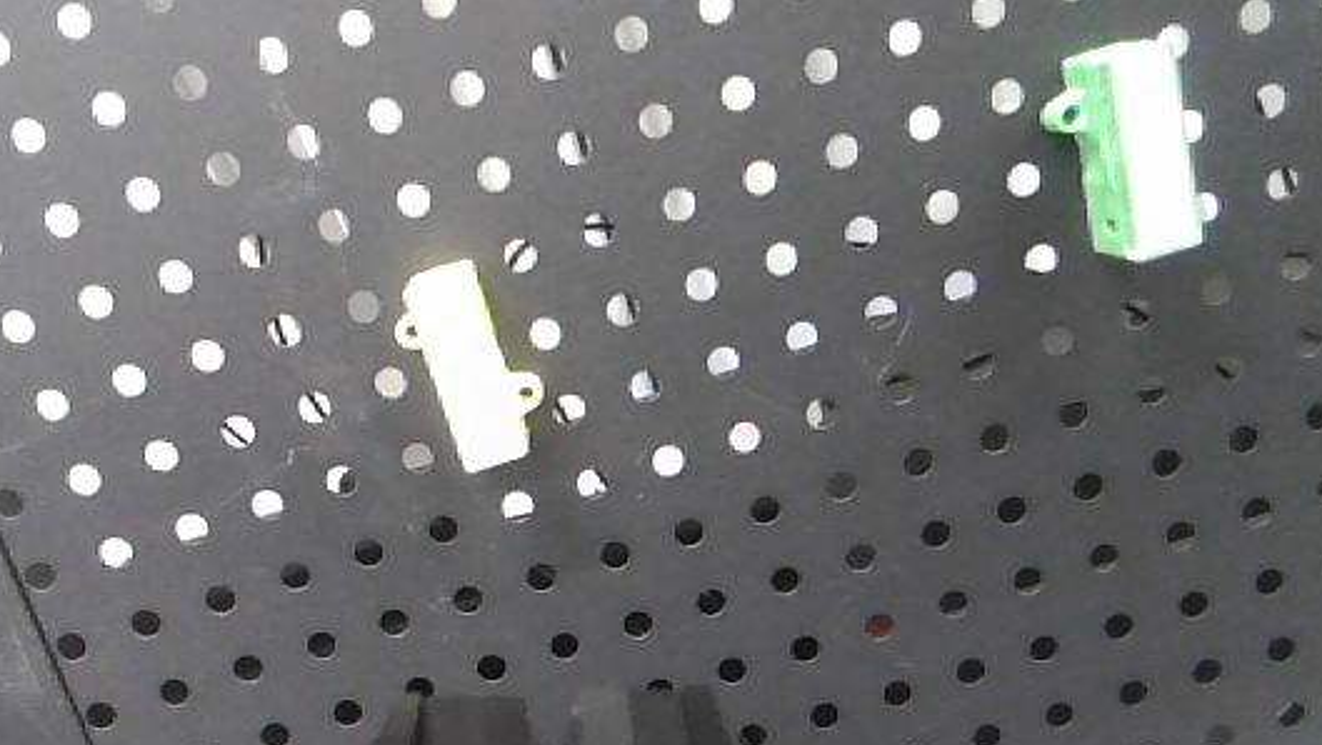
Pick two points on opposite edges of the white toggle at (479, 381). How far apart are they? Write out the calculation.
Real size ~ 3.8 cm
Endpoints: (423, 270), (519, 459)
Apparent size = sqrt((519 - 423)**2 + (459 - 270)**2) = 212 px
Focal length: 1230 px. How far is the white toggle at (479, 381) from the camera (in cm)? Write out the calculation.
Depth = focal length * real size / apparent size = 1230 * 3.8 / 212 = 22.0 cm
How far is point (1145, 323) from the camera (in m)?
0.24
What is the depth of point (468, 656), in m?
0.25
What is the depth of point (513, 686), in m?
0.25
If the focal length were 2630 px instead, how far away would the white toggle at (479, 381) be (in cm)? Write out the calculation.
Depth = focal length * real size / apparent size = 2630 * 3.8 / 212 = 47.1 cm
